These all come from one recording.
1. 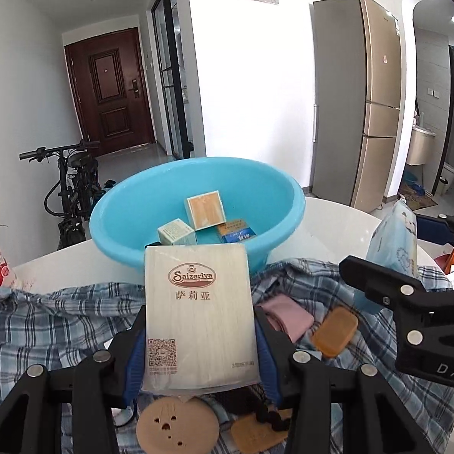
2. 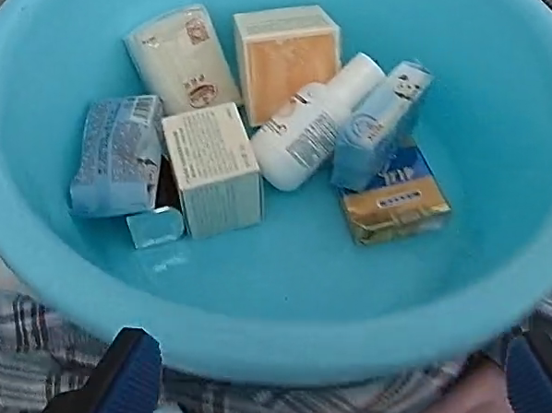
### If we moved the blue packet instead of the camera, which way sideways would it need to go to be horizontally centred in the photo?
Right.

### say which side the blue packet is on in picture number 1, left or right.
Right.

